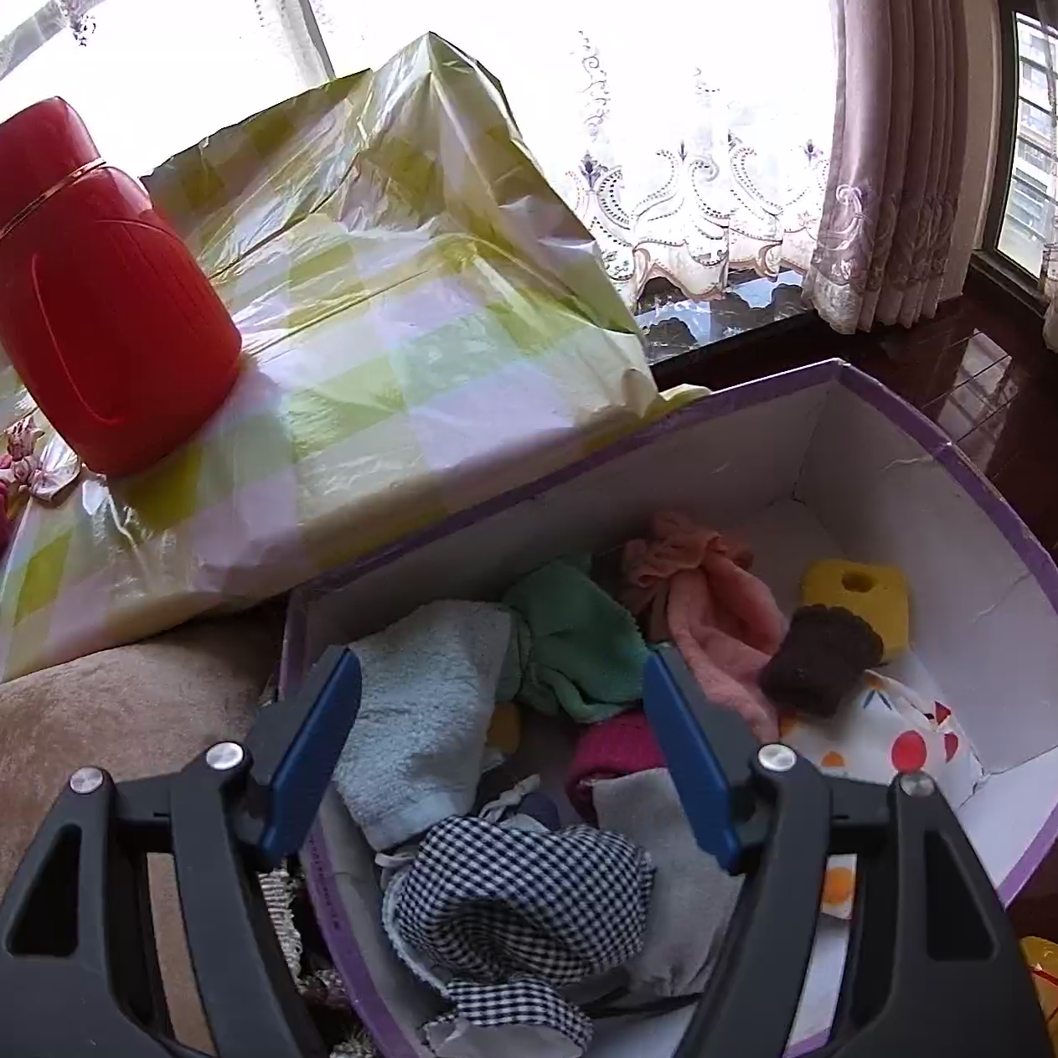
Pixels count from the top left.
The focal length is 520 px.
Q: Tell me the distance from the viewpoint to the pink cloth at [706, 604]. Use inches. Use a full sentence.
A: The pink cloth at [706, 604] is at a depth of 9.1 inches.
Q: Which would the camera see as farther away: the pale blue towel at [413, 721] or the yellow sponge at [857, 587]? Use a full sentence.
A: From the camera's viewpoint, the farther of the pale blue towel at [413, 721] and the yellow sponge at [857, 587] is the yellow sponge.
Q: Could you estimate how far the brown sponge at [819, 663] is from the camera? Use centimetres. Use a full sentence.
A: The brown sponge at [819, 663] lies at roughly 18.9 centimetres from the camera.
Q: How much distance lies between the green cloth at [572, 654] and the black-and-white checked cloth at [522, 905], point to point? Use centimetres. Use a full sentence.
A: The estimated distance from the black-and-white checked cloth at [522, 905] to the green cloth at [572, 654] is 12.3 centimetres.
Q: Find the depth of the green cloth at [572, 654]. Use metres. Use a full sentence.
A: The green cloth at [572, 654] is at a depth of 0.232 metres.
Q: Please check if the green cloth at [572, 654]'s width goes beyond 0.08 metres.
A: nope
